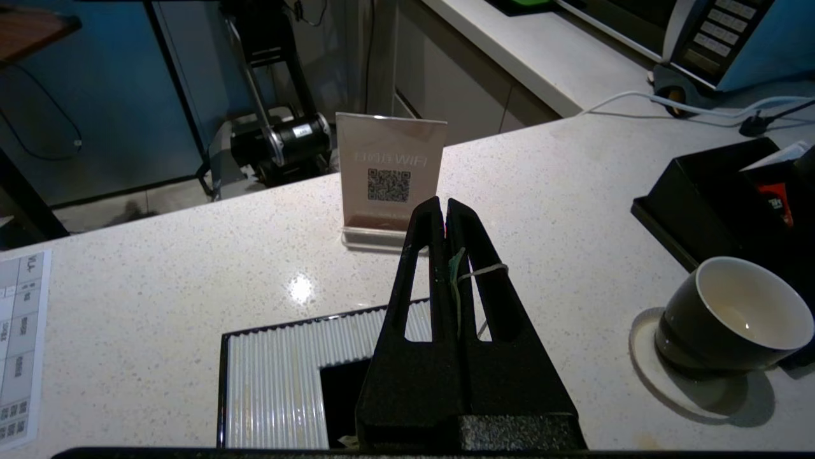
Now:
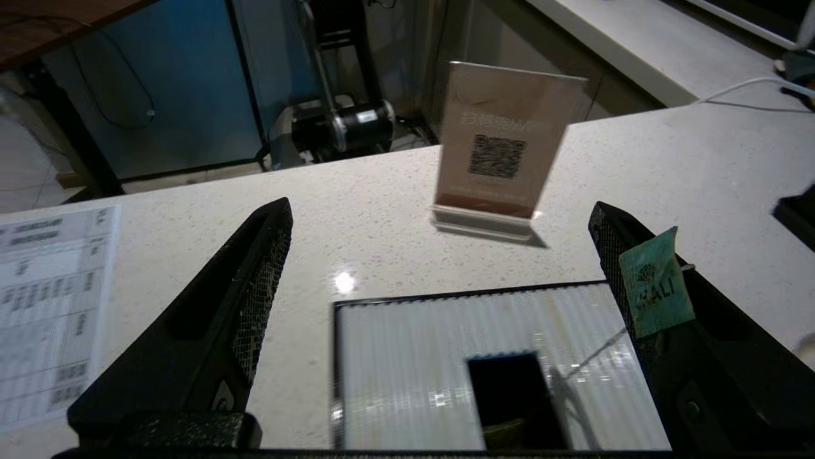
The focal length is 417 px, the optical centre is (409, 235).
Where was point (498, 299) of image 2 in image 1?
[349, 319]
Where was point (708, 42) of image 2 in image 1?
[595, 55]
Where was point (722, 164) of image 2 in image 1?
[596, 170]
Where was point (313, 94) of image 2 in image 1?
[250, 108]
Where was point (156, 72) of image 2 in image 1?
[82, 95]
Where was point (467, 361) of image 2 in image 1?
[321, 368]
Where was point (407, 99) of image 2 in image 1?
[346, 107]
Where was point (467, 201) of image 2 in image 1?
[372, 222]
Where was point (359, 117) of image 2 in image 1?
[295, 132]
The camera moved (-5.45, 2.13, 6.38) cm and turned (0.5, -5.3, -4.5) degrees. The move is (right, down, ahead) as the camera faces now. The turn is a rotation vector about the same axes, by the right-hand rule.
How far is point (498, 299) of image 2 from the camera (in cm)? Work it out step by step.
Match in image 1: (349, 319)
Lens distortion: small
Without the rotation = (349, 319) rotated by (-0.5, 5.3, 4.5) degrees = (381, 319)
Disparity in x = 381 − 498 = -117 px
Pixels from centre = 381 − 409 = -28 px
Depth = (focal length × move right − pixels from centre × move ahead) ÷ disparity = (417 × (-5.45) − (-28) × 6.38) ÷ (-117) = (-2272.65 − (-178.64)) ÷ (-117) = -2094.01 ÷ (-117) = 17.9 cm
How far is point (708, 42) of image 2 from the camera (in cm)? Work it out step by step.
Match in image 1: (595, 55)
Lens distortion: small
Without the rotation = (595, 55) rotated by (-0.5, 5.3, 4.5) degrees = (657, 68)
Disparity in x = 657 − 708 = -51 px
Pixels from centre = 657 − 409 = 248 px
Depth = (focal length × move right − pixels from centre × move ahead) ÷ disparity = (417 × (-5.45) − 248 × 6.38) ÷ (-51) = (-2272.65 − 1582.24) ÷ (-51) = -3854.89 ÷ (-51) = 75.6 cm
